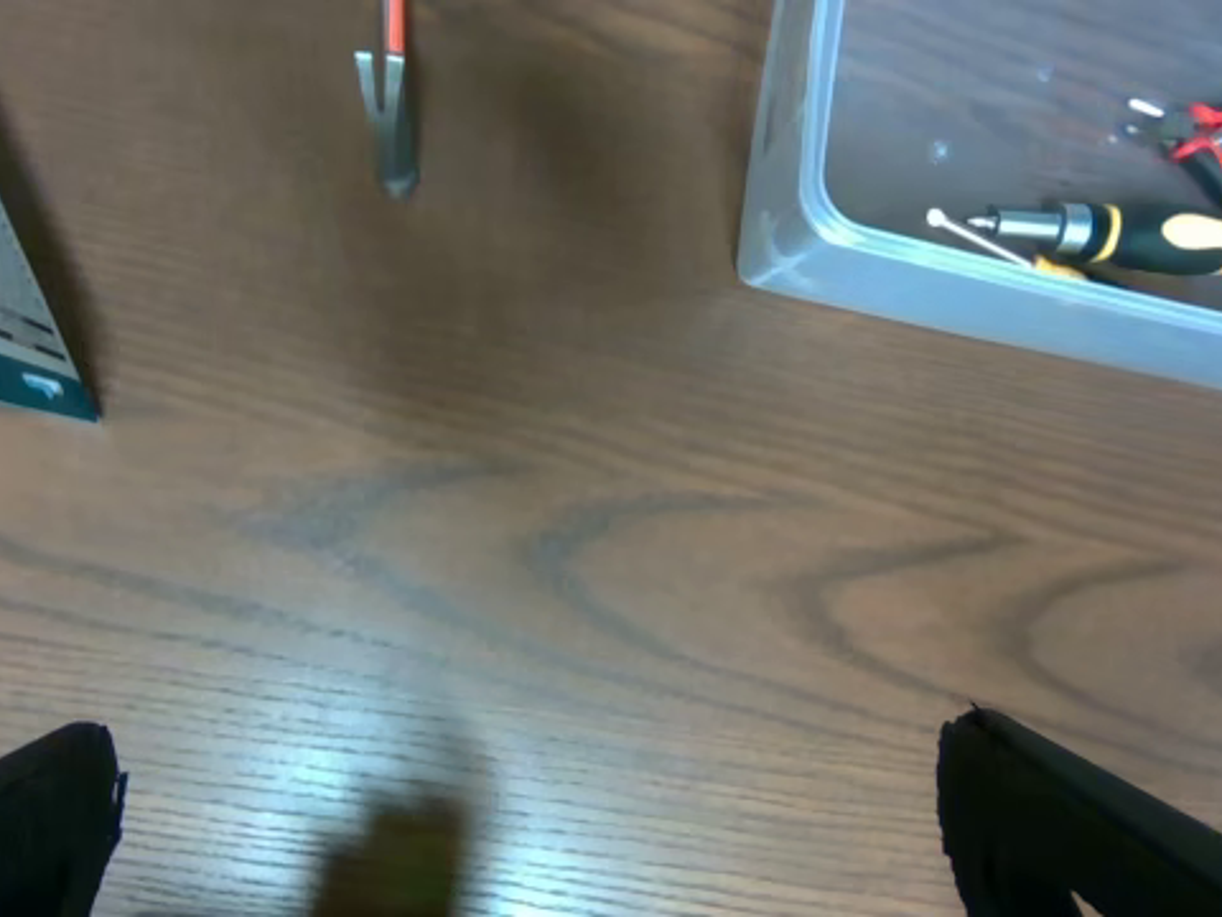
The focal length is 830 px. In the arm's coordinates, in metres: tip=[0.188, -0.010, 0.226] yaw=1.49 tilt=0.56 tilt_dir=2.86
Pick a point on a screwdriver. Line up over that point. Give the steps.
Screwdriver: at (1164, 240)
Spot straight below the gripper: (455, 595)
Offset right in the image ~ 0.298 m
Offset up in the image ~ 0.153 m
Image right, in the arm's axes = (cos(yaw), sin(yaw)) = (cos(1.49), sin(1.49)) = (0.081, 0.997)
Image up, in the arm's axes = (-sin(yaw), cos(yaw)) = (-0.997, 0.081)
Move = offset right * image right + offset up * image up = 0.298 * (0.081, 0.997) + 0.153 * (-0.997, 0.081) = (-0.128, 0.309) m
New position = tip + move = (0.188, -0.010) + (-0.128, 0.309) = (0.060, 0.299) m
Length of the move = sqrt((-0.128)**2 + 0.309**2) = 0.334 m
Lined up before moving (within 0.02 m)? 0.334 >= 0.02, so no
